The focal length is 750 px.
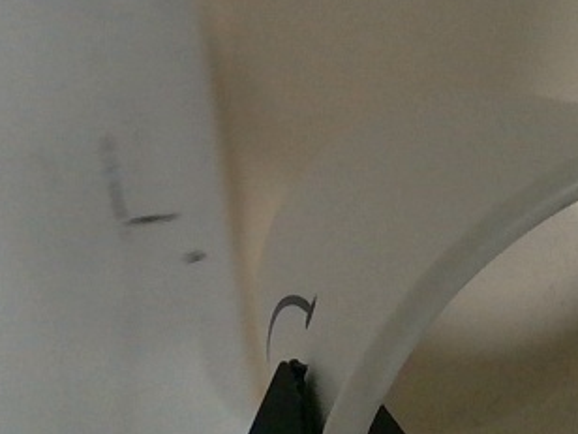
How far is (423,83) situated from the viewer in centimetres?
25.1

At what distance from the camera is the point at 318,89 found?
0.815ft

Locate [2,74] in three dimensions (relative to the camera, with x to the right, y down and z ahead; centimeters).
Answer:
(-9.5, -4.7, 24.2)

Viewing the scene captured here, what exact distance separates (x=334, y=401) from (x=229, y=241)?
0.170 meters

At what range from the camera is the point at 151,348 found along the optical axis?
24.7 centimetres

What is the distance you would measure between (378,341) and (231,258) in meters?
0.174

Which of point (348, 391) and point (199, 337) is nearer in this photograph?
point (348, 391)

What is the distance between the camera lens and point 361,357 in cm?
7.8

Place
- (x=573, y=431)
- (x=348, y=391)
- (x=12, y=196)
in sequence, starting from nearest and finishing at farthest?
(x=348, y=391) → (x=573, y=431) → (x=12, y=196)

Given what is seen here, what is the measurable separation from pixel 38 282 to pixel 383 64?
13.5 cm

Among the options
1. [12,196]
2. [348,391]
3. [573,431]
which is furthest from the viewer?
[12,196]

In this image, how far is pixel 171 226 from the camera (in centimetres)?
24.7

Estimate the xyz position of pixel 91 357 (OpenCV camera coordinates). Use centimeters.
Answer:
(-6.6, 4.7, 24.6)

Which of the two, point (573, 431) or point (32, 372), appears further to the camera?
point (32, 372)

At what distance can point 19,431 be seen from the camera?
0.801 ft

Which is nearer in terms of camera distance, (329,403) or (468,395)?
(329,403)

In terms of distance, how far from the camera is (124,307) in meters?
0.246

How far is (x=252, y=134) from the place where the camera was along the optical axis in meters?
0.247

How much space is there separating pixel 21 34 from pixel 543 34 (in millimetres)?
173

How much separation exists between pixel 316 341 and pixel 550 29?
0.193 metres

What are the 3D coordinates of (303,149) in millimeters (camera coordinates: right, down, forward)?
(4, -22, 249)

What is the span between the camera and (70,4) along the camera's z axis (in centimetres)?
24.4

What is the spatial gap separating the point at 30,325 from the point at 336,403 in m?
0.189
